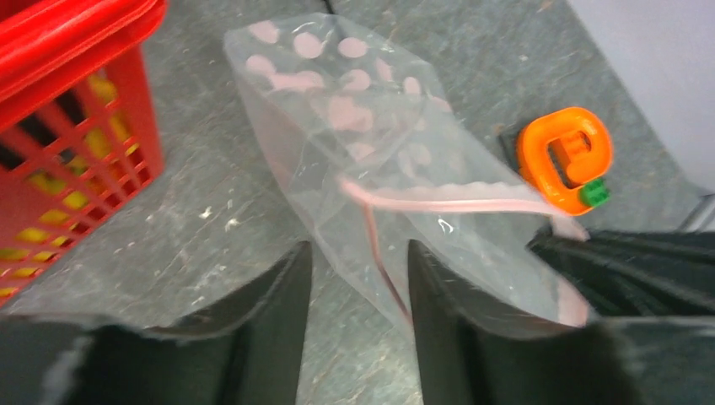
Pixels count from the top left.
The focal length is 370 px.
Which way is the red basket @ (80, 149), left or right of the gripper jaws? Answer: Should be left.
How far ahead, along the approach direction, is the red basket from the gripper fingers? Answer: 6 centimeters.
